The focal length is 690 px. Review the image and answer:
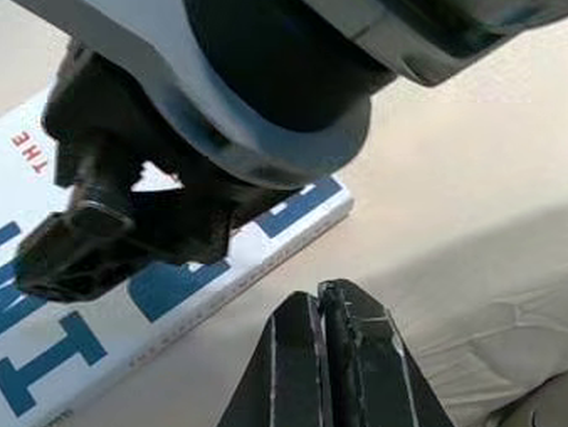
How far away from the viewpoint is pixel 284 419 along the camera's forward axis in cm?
7.2

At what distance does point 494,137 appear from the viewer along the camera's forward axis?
1.086 feet

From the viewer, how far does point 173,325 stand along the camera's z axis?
26.0cm

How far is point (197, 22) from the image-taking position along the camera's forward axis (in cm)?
13.3

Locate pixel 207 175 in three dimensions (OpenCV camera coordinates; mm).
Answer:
(-19, -9, 162)

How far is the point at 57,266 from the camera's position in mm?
183

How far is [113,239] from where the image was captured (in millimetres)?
163

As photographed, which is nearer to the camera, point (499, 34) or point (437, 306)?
point (499, 34)

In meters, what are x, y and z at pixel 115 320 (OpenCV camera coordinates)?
(-0.067, 0.042, 0.262)

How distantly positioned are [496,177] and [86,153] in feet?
0.693

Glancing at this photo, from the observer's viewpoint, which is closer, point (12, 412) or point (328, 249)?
point (12, 412)

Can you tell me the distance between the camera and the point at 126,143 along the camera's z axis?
160 millimetres

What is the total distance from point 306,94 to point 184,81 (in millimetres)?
24

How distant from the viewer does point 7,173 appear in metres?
0.305

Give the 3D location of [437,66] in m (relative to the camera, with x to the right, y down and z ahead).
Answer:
(0.028, -0.027, 0.124)

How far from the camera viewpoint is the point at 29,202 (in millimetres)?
296

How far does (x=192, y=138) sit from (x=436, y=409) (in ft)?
0.283

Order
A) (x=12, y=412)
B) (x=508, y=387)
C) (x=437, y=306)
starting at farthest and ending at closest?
1. (x=508, y=387)
2. (x=437, y=306)
3. (x=12, y=412)

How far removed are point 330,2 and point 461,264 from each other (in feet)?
0.645

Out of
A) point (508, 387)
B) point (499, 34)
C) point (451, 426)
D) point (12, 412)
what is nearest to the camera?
point (451, 426)

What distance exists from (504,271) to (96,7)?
0.224 metres

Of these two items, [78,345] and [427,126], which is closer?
[78,345]

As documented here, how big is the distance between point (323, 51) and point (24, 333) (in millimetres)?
190
